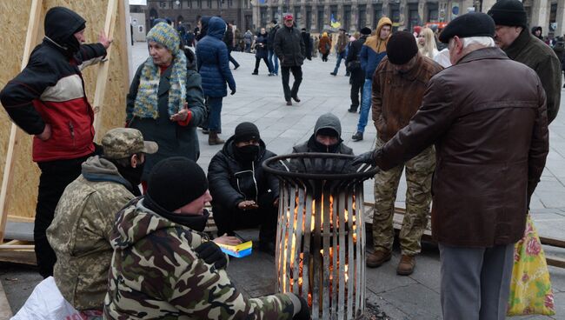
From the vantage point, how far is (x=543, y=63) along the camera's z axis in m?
3.52

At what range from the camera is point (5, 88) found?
11.2ft

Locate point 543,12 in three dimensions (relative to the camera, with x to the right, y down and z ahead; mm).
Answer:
(25774, -14538, 55969)

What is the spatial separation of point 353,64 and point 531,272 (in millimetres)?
7526

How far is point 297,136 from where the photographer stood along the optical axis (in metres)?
8.96

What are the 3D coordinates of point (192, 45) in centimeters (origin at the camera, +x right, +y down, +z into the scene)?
(-501, -636, 3156)

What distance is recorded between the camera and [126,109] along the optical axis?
15.1 feet

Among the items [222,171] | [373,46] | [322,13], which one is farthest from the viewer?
[322,13]

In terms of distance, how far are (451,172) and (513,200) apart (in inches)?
12.4

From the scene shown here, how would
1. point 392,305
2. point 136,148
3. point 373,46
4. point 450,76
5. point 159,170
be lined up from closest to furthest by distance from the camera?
point 159,170
point 450,76
point 136,148
point 392,305
point 373,46

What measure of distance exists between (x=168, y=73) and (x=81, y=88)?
78 centimetres

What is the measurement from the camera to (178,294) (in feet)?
6.62

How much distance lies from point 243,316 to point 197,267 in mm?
290

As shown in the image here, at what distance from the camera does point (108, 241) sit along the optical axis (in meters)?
2.86

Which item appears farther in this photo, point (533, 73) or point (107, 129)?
point (107, 129)

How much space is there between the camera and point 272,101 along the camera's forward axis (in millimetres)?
12664

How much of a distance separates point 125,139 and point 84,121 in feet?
2.87

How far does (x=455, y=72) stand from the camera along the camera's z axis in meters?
2.66

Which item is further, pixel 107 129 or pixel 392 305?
pixel 107 129

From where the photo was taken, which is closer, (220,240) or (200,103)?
(220,240)

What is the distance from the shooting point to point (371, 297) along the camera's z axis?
151 inches

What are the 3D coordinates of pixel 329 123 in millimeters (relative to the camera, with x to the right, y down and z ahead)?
(333, -254, 3986)

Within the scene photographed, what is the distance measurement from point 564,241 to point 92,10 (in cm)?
427
